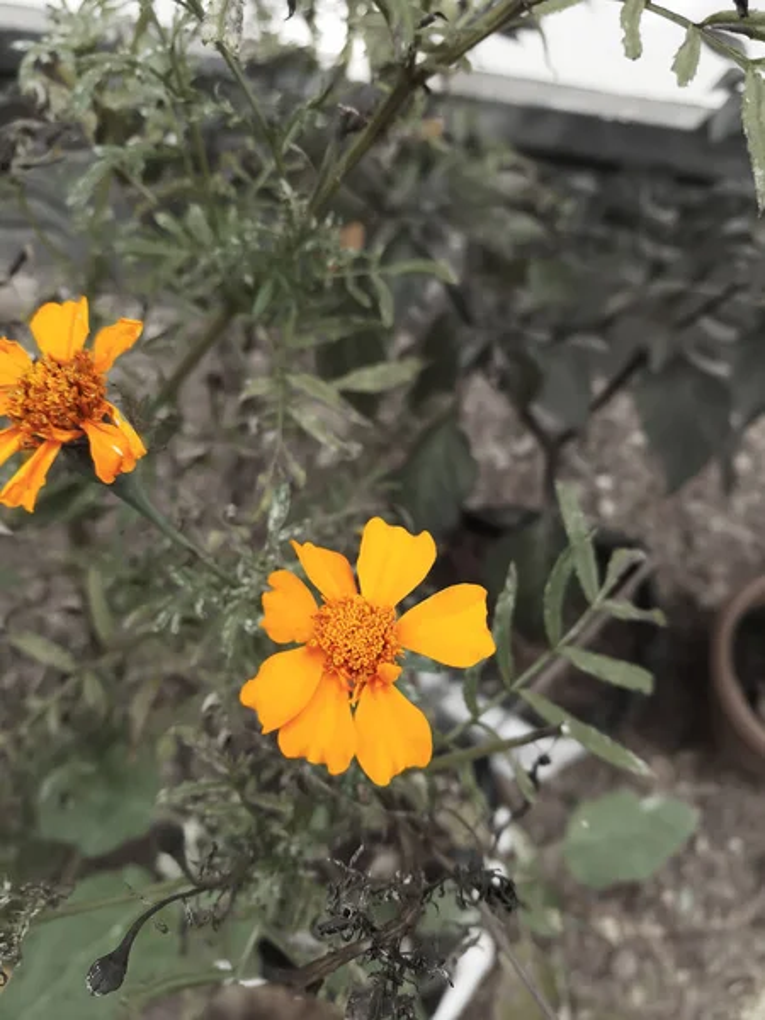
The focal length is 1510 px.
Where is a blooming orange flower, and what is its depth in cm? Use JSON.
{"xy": [359, 653], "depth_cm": 23.7}
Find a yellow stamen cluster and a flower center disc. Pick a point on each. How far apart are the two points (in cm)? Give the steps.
Yellow stamen cluster: at (356, 638), depth ≈ 23.8 cm
Flower center disc: at (58, 396), depth ≈ 23.9 cm
Difference in the image plane ≈ 6.1 cm
Depth difference = 23.9 − 23.8 = 0.1 cm
Straight-line distance = √(difference in the image plane² + depth difference²) = √(6.1² + 0.1²) = 6.1 cm
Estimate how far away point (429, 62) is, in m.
0.250
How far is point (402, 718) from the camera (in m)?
0.238
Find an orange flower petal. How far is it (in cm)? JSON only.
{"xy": [322, 728], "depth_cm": 23.6}
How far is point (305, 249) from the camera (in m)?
0.284
